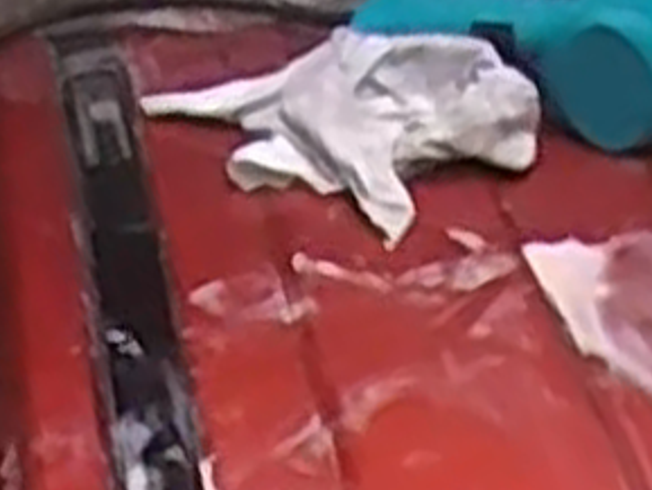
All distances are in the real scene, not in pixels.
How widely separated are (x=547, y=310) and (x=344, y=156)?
0.132m

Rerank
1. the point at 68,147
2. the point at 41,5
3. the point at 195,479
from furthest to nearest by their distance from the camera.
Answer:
the point at 41,5 > the point at 68,147 > the point at 195,479

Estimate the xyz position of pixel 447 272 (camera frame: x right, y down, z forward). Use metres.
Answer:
(0.055, 0.012, 0.808)

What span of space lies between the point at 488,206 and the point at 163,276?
0.525 feet

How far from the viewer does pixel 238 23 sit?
1.022m

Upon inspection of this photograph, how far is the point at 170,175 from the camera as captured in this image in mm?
892

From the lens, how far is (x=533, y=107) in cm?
88.0

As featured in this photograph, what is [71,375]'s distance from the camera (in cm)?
76.6

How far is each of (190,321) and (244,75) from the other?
0.664 ft

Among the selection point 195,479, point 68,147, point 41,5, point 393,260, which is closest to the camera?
point 195,479

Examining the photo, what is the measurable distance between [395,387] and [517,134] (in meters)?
0.177

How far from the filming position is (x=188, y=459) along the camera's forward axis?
725mm

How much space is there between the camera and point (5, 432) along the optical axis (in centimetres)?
75.5

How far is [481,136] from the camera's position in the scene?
0.858 metres

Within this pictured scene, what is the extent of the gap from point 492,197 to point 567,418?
16.3 cm

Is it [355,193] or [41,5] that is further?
[41,5]

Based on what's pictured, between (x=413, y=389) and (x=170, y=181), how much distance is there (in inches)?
8.00

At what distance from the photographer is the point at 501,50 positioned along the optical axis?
0.880 metres

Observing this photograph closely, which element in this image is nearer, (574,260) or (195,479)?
(195,479)

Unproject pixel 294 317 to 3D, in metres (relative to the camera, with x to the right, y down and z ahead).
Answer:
(-0.014, 0.032, 0.792)

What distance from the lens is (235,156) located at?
873 millimetres

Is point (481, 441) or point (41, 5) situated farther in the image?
point (41, 5)

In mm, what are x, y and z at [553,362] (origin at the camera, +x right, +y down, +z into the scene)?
(97, 50, 760)
